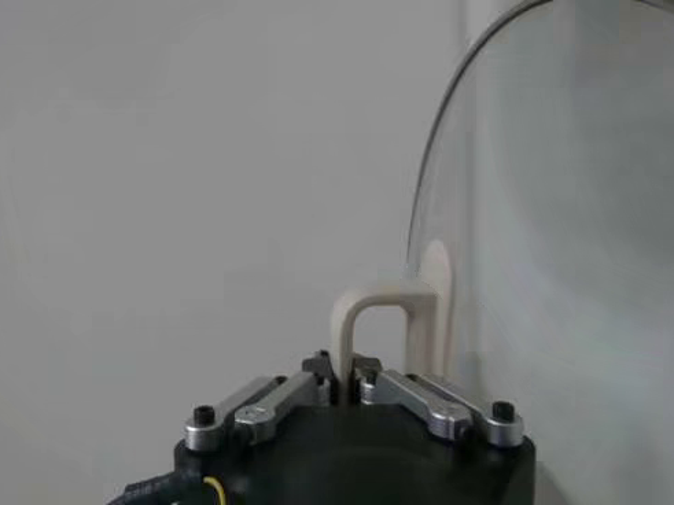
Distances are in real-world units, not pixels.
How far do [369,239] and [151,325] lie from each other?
281 millimetres

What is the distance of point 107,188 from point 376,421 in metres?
0.446

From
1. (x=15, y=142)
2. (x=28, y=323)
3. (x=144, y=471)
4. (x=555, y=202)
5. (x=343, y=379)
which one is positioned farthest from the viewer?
(x=144, y=471)

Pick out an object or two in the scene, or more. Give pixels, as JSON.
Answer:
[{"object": "glass", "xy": [600, 233]}]

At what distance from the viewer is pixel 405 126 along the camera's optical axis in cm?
49.8

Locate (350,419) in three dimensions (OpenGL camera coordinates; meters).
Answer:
(0.005, -0.062, -0.169)

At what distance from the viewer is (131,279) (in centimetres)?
51.8

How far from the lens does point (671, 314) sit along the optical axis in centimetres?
23.9

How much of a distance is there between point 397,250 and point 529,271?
0.169 m

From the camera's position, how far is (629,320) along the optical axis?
27.0cm

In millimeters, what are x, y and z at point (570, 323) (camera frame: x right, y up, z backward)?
(168, -51, -332)

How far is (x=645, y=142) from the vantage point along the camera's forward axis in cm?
24.5

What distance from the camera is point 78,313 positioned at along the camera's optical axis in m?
0.523

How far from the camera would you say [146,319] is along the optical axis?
0.529 meters

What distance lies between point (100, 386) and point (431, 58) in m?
0.547

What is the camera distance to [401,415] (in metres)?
0.171

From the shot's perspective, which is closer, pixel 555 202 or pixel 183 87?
pixel 555 202

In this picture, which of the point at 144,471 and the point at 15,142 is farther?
the point at 144,471
